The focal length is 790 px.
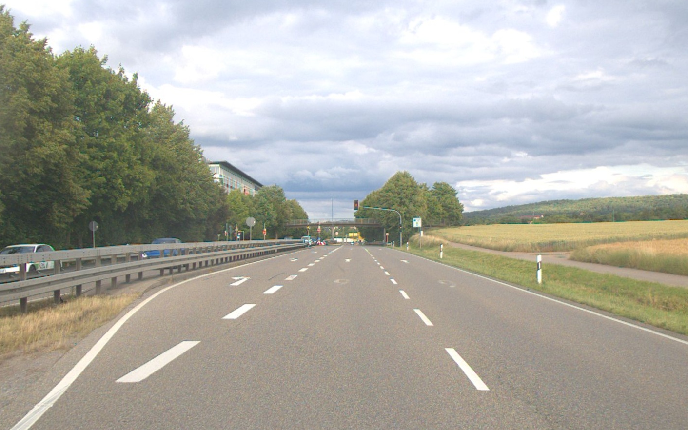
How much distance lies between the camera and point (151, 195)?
62.3 m

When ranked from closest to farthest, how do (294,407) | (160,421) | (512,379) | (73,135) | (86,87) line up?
1. (160,421)
2. (294,407)
3. (512,379)
4. (73,135)
5. (86,87)

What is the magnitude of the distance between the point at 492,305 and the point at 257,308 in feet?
17.2

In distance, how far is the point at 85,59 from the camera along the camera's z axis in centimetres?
5229

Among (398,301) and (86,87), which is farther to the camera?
(86,87)

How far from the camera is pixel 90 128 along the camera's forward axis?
170ft

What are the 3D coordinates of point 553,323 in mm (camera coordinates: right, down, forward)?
(3727, 1848, 13915)

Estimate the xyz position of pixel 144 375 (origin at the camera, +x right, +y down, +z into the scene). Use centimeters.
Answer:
(-216, 166, 852)

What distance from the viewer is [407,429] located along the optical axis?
6.15 metres

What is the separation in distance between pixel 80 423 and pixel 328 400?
7.23 ft

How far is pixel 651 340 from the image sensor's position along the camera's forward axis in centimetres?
1174

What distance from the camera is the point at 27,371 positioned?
919 centimetres

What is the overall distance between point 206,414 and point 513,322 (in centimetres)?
859

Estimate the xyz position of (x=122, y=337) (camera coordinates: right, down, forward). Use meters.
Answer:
(-3.30, 1.75, 11.75)

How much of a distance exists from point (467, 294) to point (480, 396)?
13.4 m

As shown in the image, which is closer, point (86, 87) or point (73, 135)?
point (73, 135)

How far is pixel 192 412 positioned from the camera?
6722mm

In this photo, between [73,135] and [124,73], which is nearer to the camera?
[73,135]

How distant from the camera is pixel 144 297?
19.5m

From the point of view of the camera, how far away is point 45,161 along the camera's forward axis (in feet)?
137

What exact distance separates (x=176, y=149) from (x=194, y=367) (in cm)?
6956

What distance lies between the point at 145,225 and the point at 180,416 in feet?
223

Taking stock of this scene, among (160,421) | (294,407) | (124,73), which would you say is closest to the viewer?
(160,421)
